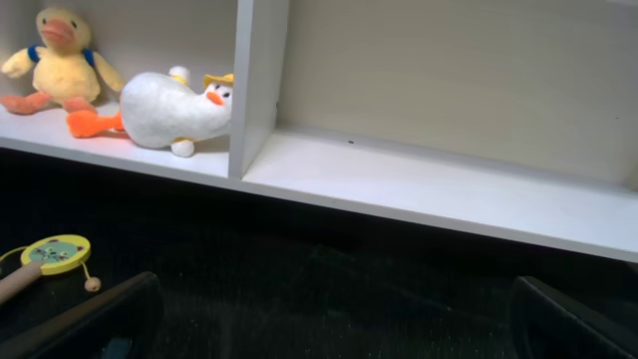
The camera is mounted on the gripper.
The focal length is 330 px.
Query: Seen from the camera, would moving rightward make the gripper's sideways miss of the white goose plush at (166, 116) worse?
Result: yes
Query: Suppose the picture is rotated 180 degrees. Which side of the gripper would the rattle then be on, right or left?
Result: right
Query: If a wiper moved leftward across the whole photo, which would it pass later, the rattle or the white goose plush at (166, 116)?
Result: the rattle
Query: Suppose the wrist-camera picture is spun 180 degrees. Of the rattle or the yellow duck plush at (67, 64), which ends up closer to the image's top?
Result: the rattle
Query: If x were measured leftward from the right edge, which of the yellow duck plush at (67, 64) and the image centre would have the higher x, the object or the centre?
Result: the object
